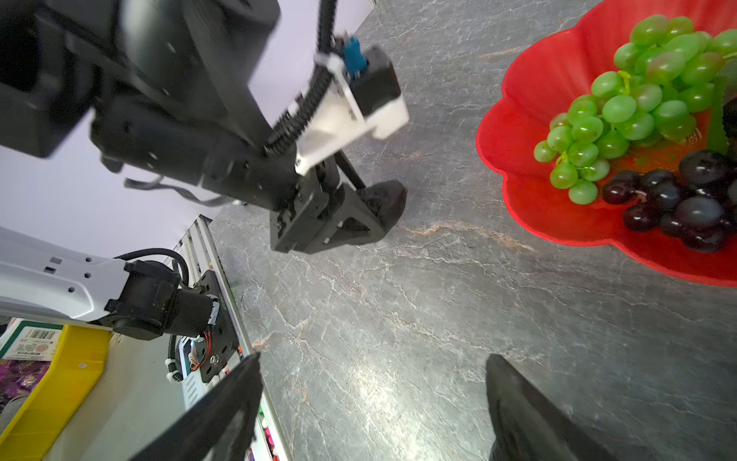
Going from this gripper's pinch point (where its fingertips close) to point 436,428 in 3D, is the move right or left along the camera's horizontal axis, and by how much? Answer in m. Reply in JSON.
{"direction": "right", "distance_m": 0.054}

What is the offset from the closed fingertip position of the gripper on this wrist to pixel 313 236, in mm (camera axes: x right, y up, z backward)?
(-47, 40, -118)

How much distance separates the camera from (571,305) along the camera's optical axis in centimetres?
20.1

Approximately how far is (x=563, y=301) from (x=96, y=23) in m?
0.319

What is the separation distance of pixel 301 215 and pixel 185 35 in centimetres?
10.9

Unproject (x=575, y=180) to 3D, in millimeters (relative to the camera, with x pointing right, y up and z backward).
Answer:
(167, 32, -212)

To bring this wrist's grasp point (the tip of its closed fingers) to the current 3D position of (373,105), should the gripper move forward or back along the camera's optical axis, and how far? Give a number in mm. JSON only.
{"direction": "forward", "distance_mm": 79}

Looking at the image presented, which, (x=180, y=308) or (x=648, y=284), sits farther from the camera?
(x=180, y=308)

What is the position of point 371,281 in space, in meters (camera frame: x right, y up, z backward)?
(0.000, -0.066, -0.308)

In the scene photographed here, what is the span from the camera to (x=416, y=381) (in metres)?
0.236

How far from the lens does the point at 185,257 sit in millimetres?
610

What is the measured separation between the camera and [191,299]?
40.2 cm

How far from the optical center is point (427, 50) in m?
0.452

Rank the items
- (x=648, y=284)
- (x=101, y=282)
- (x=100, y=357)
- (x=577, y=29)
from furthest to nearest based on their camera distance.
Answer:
(x=100, y=357) → (x=101, y=282) → (x=577, y=29) → (x=648, y=284)

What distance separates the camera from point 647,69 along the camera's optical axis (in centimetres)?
18.4

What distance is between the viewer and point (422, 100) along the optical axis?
1.317ft

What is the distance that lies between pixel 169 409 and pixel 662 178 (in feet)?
2.082

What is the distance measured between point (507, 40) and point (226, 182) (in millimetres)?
403

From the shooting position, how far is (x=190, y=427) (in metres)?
0.061

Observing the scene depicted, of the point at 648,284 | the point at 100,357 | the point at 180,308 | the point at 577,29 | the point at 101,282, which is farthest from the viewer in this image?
the point at 100,357

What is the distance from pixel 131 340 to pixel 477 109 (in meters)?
0.798

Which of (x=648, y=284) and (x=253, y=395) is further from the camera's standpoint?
(x=648, y=284)

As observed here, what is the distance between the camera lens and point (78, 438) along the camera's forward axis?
505 millimetres

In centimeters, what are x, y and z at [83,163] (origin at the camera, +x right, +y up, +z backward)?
(-59.2, 11.1, -52.6)

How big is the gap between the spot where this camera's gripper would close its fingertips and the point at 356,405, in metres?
0.201

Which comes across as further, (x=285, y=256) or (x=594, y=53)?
(x=285, y=256)

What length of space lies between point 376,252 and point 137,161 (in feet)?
0.765
